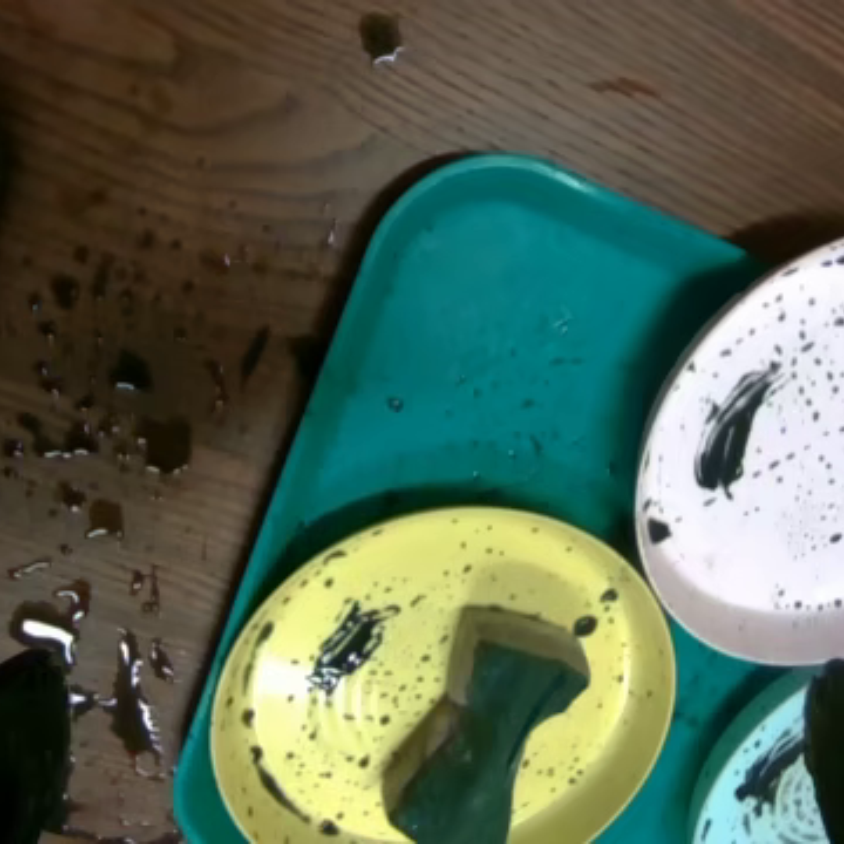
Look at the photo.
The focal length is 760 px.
You point straight at the yellow-green plate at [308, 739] after moving 53 mm left and 181 mm down.
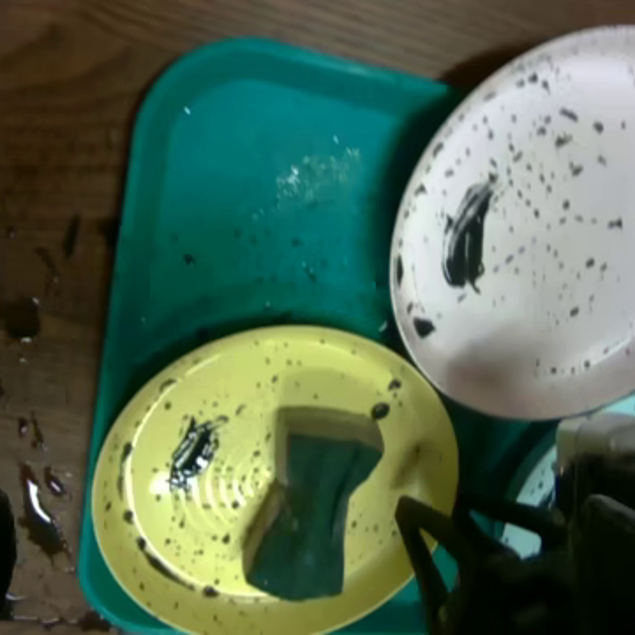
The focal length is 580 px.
You point straight at the yellow-green plate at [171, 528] after moving 64 mm left and 161 mm down.
